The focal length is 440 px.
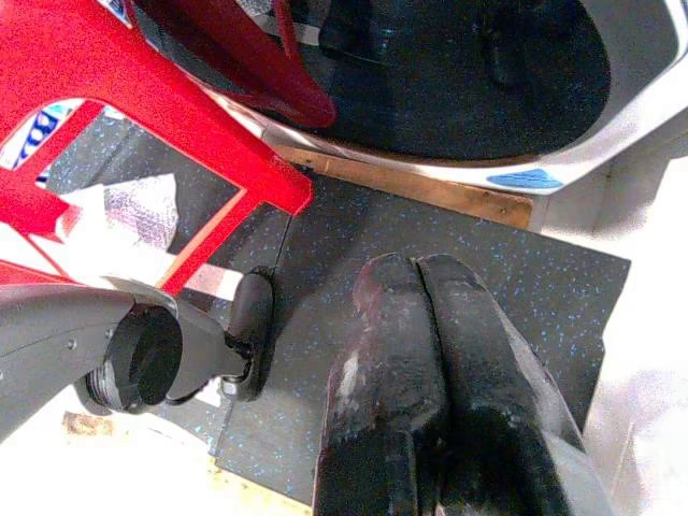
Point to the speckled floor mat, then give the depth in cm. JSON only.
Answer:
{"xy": [430, 238], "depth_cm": 64.7}

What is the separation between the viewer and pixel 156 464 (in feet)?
2.372

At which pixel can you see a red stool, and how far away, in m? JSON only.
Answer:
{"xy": [145, 88], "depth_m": 0.372}

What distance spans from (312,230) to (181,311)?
0.973 feet

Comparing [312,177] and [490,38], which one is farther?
[312,177]

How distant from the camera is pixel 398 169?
699 millimetres

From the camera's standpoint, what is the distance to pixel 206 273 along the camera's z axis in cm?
70.5

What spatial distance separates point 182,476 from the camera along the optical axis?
2.352 ft

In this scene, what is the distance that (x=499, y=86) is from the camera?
0.543 metres

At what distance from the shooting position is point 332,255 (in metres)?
0.668

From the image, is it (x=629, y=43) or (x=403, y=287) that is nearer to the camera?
(x=403, y=287)

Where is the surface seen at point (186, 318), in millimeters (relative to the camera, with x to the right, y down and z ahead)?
(-156, 65, 424)

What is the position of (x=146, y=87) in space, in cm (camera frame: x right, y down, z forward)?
(-17.2, -14.2, 37.3)

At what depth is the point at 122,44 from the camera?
1.109 ft

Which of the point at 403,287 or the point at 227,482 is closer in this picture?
the point at 403,287

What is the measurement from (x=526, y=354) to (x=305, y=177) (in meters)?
0.628

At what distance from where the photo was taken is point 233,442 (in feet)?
2.174

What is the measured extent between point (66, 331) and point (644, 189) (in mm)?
719

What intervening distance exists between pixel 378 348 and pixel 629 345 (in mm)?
632
